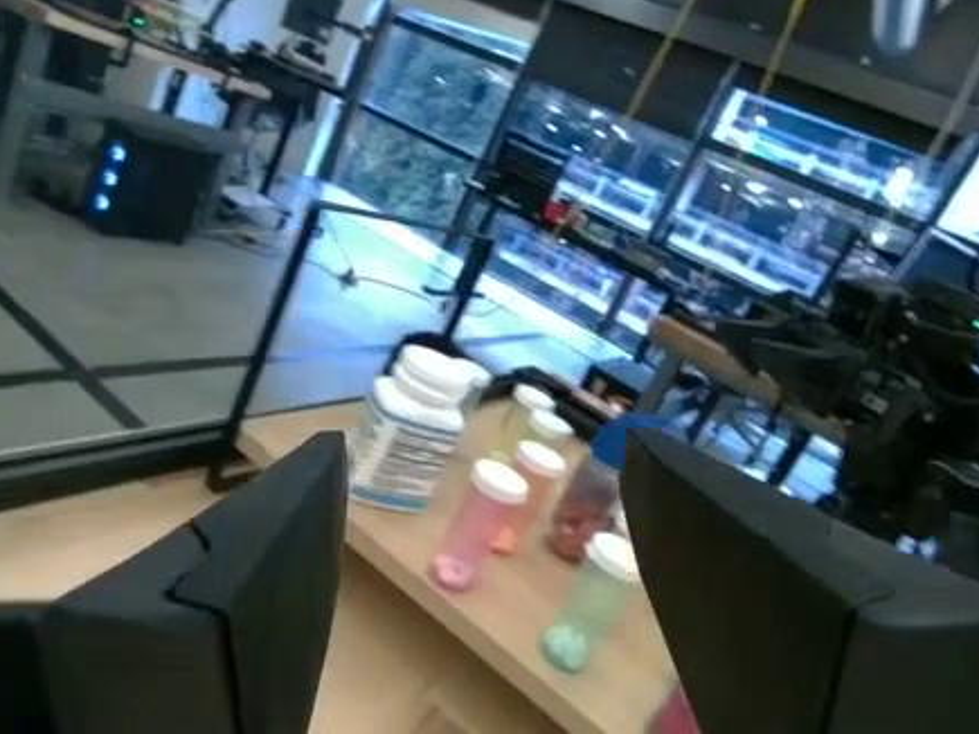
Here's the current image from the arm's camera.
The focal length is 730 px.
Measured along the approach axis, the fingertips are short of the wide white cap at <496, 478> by 20 centimeters.
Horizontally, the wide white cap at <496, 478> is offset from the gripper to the right.
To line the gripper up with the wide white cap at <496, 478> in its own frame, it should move 3 centimeters to the right and 12 centimeters down.
